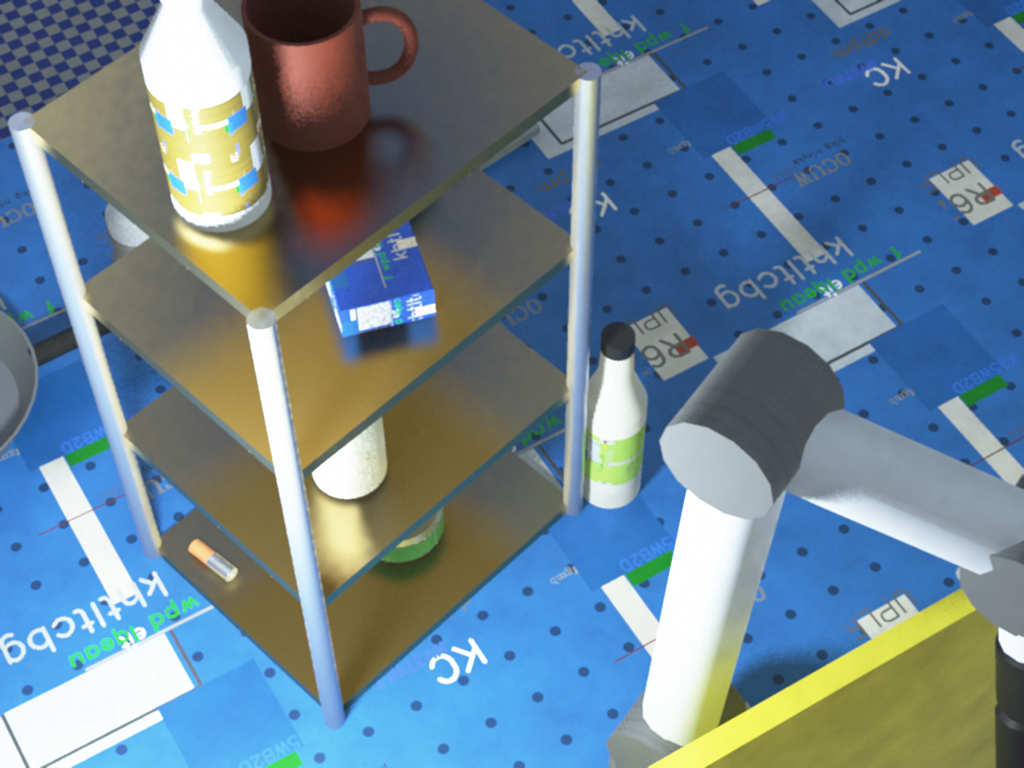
In this picture, how far from the camera is the mug at [318, 74], in feet? Reply in plain English.
From the lens, the mug at [318, 74] is about 4.1 feet away.

Report the point-to-point distance between the bottle at [614, 422] and pixel [769, 37]. Measure in feet. Reply in plain English.
Between the bottle at [614, 422] and pixel [769, 37], the distance is 2.2 feet.

Distance of the box at [383, 286] from the lens, in feet? Reply in plain English.
The z-distance from the camera to the box at [383, 286] is 4.7 feet.

